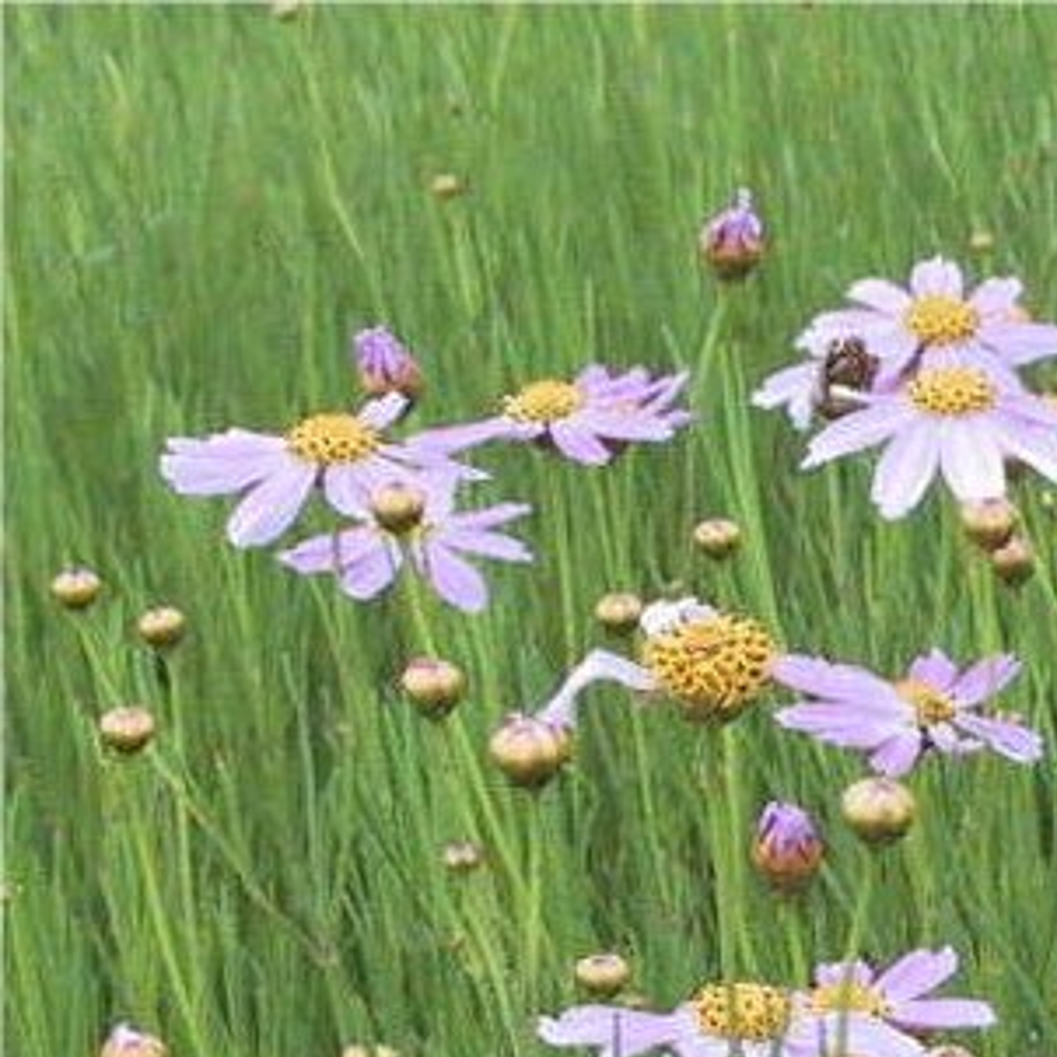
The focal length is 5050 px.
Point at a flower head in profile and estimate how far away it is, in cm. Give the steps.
Pixel: (302, 467)
Edge pixels: (173, 484), (481, 474)
Span in the image = sqrt((481 - 173)^2 + (484 - 474)^2) = 308 px
Actual span: about 2.6 cm
Distance from the camera = focal length * actual span / span in the image = 5050 * 2.6 / 308 = 42.6 cm
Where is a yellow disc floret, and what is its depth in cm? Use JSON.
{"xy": [712, 663], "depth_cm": 35.3}
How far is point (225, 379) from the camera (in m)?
0.57
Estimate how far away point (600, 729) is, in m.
0.46
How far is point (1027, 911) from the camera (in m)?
0.41
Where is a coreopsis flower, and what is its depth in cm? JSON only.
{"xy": [960, 435], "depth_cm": 42.2}
